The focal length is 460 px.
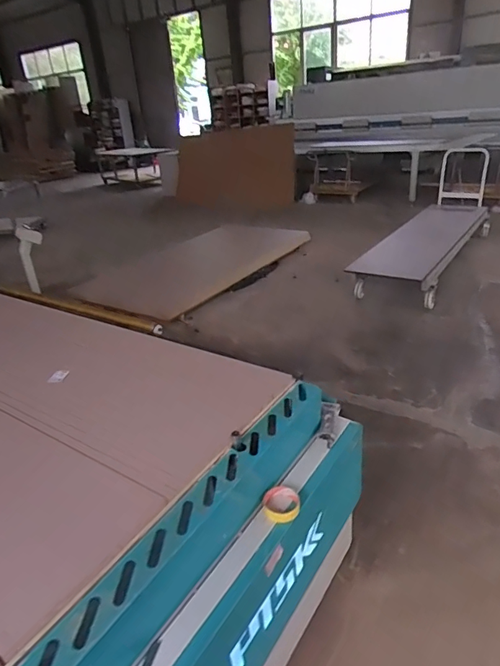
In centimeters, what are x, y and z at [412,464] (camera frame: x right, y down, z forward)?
(81.7, 66.1, 229.8)

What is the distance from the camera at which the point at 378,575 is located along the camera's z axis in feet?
5.540

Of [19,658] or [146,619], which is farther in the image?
[146,619]

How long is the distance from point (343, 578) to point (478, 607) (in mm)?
449

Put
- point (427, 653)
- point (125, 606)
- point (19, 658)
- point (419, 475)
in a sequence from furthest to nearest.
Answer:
point (419, 475), point (427, 653), point (125, 606), point (19, 658)

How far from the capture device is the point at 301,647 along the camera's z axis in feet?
4.757

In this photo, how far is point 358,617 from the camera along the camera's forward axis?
155.6cm

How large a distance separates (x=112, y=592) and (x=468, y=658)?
1.273 m

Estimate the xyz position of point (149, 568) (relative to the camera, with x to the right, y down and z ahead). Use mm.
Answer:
(-175, 409, 793)

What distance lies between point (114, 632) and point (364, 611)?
3.774 feet

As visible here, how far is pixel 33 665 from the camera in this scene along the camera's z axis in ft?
2.200

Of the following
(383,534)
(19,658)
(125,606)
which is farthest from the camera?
(383,534)

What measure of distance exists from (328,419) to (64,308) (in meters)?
1.351

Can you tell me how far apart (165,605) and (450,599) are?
1.202m

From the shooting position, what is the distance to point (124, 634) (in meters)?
0.762

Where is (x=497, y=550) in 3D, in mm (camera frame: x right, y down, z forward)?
(933, 820, 1728)

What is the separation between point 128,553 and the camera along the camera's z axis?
2.690ft

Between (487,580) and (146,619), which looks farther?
(487,580)

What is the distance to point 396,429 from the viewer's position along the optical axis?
236.9 cm

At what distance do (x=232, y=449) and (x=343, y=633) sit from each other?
928 mm

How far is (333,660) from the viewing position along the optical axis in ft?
4.686

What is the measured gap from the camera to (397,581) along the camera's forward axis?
1.668 metres

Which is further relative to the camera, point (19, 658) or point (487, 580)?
point (487, 580)
